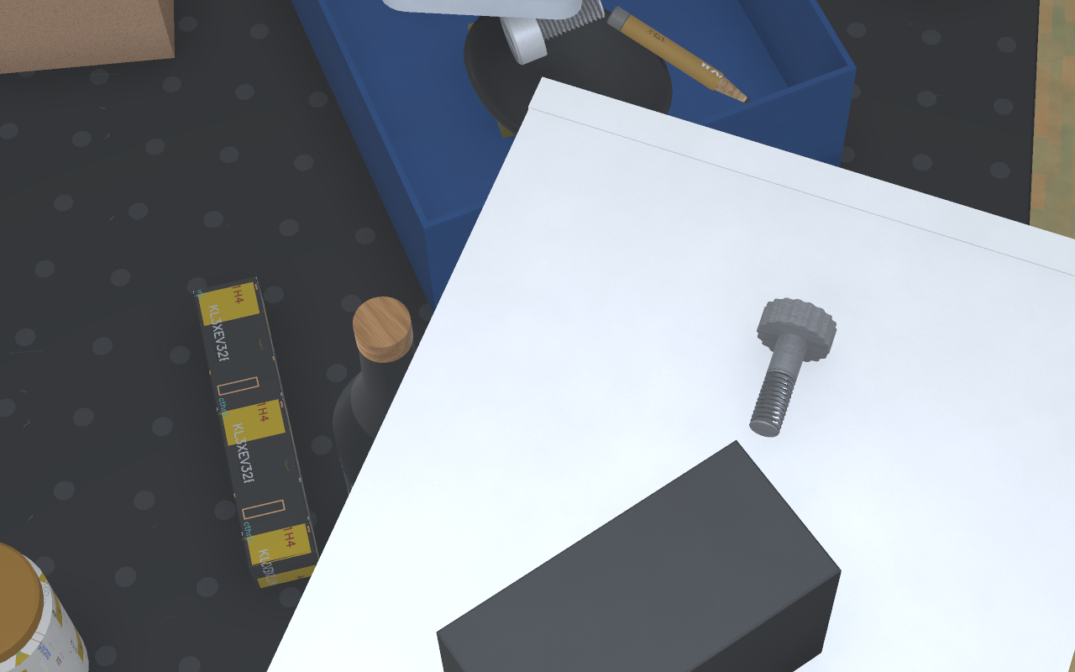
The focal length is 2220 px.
1. how much behind the bolt located at [790, 347] is the marker located at [673, 54]
Give it in meters.
0.67m
2. What is the depth value of the box located at [256, 433] in meters?
1.41m
3. What distance is point [102, 61] from the camera at in meters?
1.59m
4. Now determine: point [427, 240] or point [679, 617], which is farther from the camera?
point [427, 240]
5. Looking from the camera, how much further away is point [451, 217] than point [902, 472] in meters?
0.55m
6. If I drew a straight line from the bolt located at [790, 347] to the marker located at [673, 54], how long would it be in meters?
0.70m
7. Point [483, 18] is how far from the camera in meters?
1.50m
